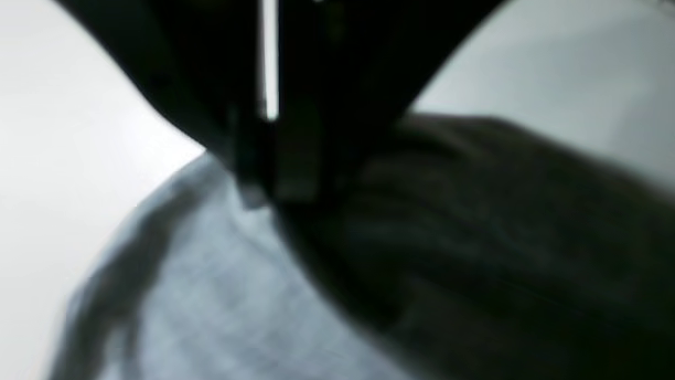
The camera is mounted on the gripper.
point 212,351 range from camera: 27.0 centimetres
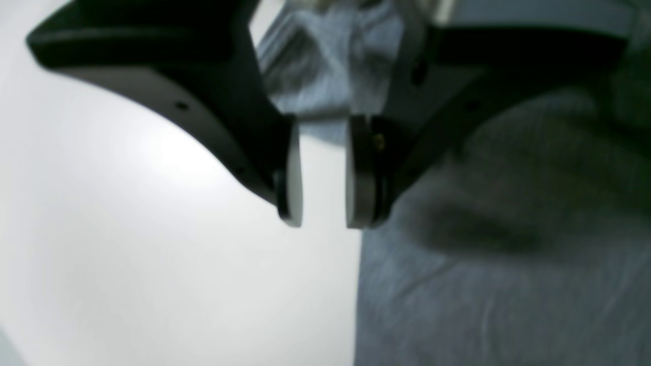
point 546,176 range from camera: 15.5 centimetres
